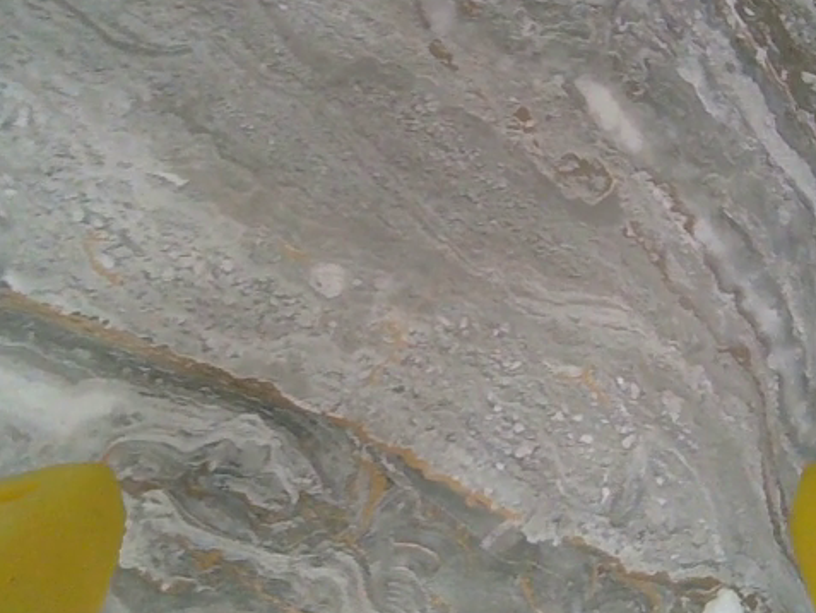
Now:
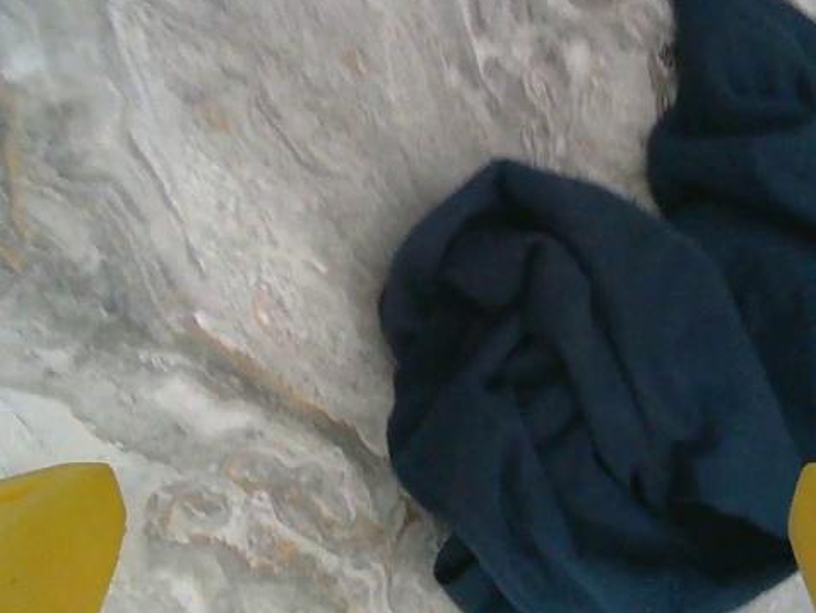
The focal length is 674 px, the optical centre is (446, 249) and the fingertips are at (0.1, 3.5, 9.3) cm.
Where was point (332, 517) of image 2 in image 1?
[265, 506]
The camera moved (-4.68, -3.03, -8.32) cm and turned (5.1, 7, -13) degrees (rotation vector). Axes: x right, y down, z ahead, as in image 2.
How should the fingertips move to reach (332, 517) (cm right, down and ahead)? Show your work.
In image 1: (265, 506)
Lens distortion: small
Without the rotation = (265, 506) rotated by (-5.1, -7, 13) degrees = (99, 529)
Disparity in x = 99 - 332 = -233 px
Pixels from centre = 99 - 446 = -347 px
Depth = (focal length * move right - pixels from centre * move ahead) / disparity = (674 * (-4.68) - (-347) * (-8.32)) / (-233) = (-3154.32 - 2887.04) / (-233) = -6041.36 / (-233) = 25.9 cm
Right of the camera = (x - centre x) * depth / focal length = (332 - 446) * 25.9 / 674 = -4.4 cm
Down from the camera = (y - centre y) * depth / focal length = (517 - 249) * 25.9 / 674 = 10.3 cm
From the fingertips = (right, down, depth) - fingertips = (-4.4, 10.3, 25.9) - (0.1, 3.5, 9.3) = (-4.5, 6.8, 16.6) cm
Would the fingertips close on that exact spot? no
